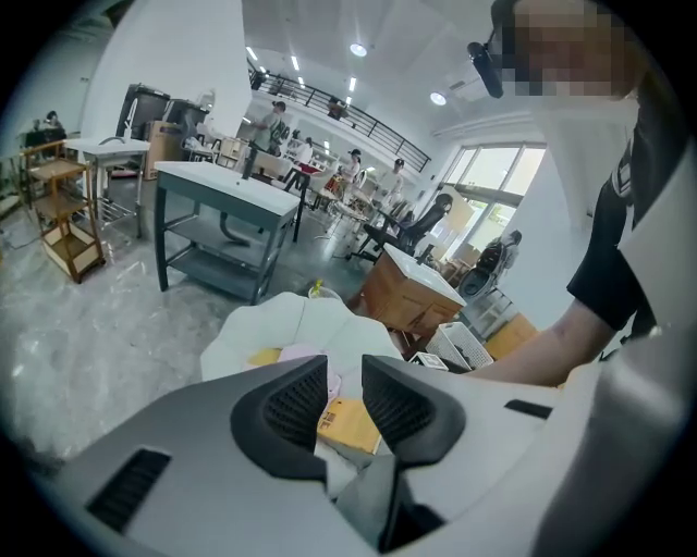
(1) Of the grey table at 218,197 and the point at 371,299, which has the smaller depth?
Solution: The grey table at 218,197 sits closer.
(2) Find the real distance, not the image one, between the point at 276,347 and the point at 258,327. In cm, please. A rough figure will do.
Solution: Around 12 cm, point to point.
